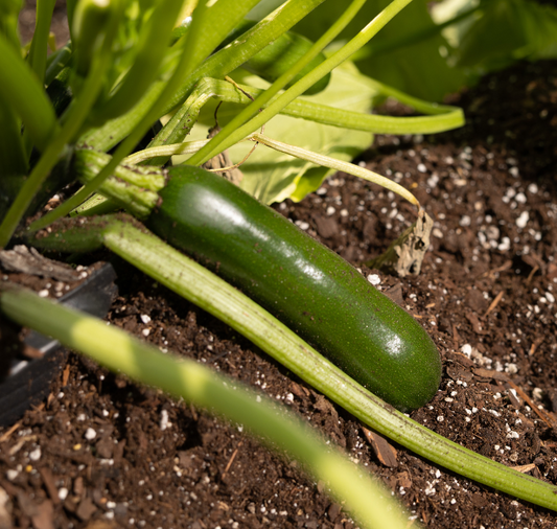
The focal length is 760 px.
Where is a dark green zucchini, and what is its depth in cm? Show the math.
Pixel: (300, 285)
Endpoints: (166, 185), (436, 388)
Size in the image = √((436 - 166)² + (388 - 185)²) = 338 px
Actual size ≈ 18.0 cm
Distance from the camera = focal length × actual size / size in the image = 760 × 18.0 / 338 = 40.5 cm
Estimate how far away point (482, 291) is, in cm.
53.2
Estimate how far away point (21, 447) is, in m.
0.372
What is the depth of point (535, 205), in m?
0.591
